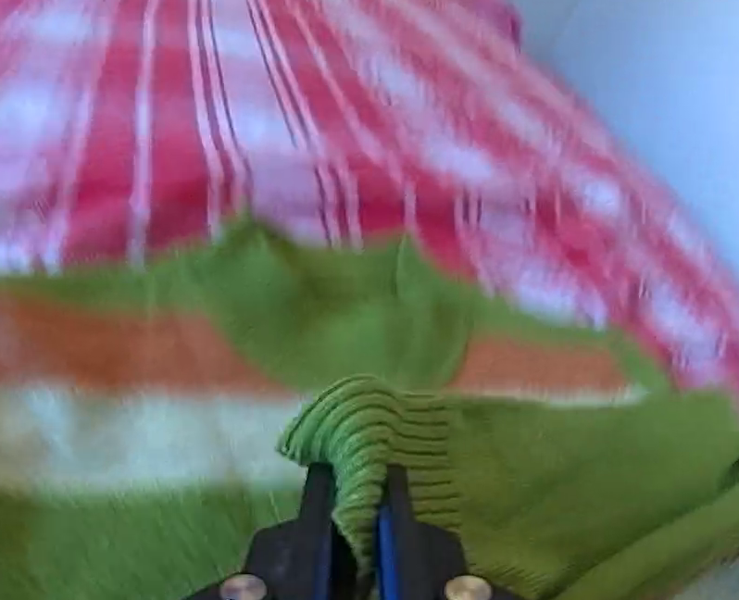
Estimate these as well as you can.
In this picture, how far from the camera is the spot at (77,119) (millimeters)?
~295 millimeters
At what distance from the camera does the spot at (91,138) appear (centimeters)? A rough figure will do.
~29 centimeters
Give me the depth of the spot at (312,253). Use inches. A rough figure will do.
~11 inches
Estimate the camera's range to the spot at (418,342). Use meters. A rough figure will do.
~0.25 meters
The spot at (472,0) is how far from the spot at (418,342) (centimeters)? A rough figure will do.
~136 centimeters
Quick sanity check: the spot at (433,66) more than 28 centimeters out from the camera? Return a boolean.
true
